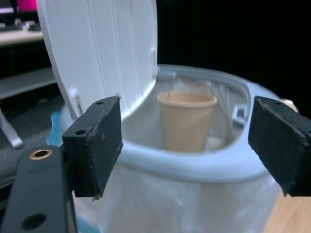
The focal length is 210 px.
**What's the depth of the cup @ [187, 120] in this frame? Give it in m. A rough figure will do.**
Roughly 0.25 m from the viewpoint.

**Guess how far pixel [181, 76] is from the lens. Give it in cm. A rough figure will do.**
Pixel [181, 76] sits about 29 cm away.

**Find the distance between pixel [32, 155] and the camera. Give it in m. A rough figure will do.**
That's 0.07 m.

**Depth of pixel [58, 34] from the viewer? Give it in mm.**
Maybe 148 mm.

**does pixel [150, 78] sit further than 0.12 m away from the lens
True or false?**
true

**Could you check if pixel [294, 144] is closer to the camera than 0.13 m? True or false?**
true

